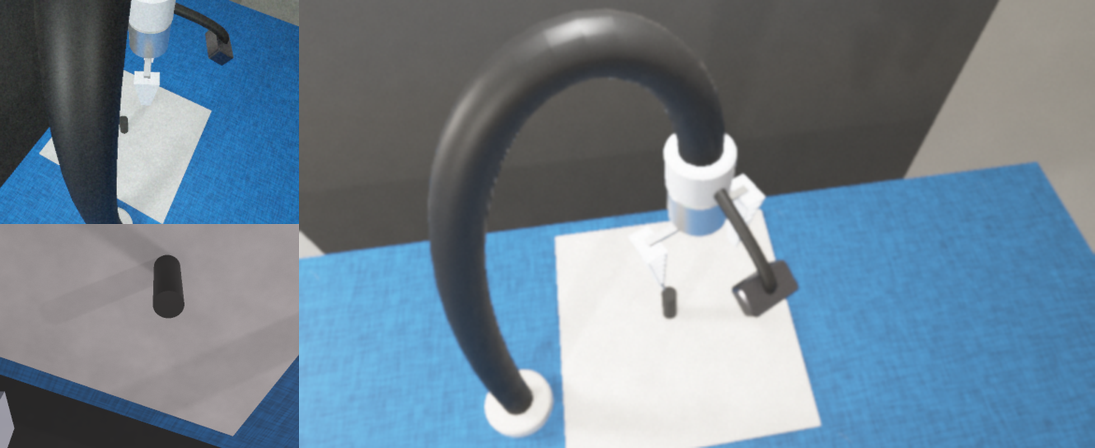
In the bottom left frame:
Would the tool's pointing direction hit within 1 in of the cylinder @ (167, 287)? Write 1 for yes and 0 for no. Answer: 0
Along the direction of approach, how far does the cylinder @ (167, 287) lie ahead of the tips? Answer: around 17 cm
